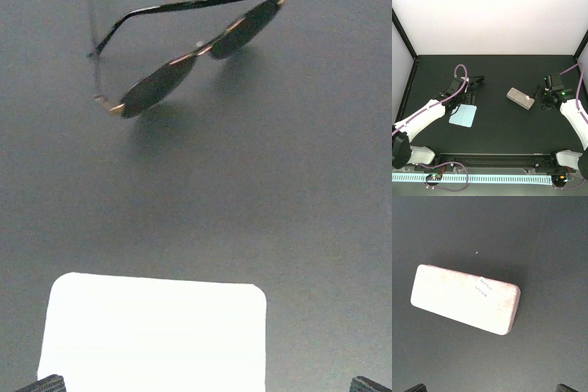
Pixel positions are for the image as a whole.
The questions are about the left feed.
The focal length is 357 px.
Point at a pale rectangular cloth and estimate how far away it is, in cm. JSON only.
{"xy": [152, 335], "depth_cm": 22.0}
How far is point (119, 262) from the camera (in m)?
0.23
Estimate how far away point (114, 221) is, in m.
0.24
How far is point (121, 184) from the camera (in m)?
0.24
